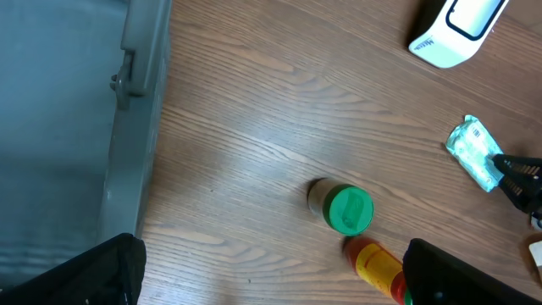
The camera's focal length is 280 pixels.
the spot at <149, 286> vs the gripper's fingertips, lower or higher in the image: Lower.
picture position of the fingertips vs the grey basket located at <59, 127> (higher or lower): Lower.
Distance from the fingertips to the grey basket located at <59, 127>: 38.8 centimeters.
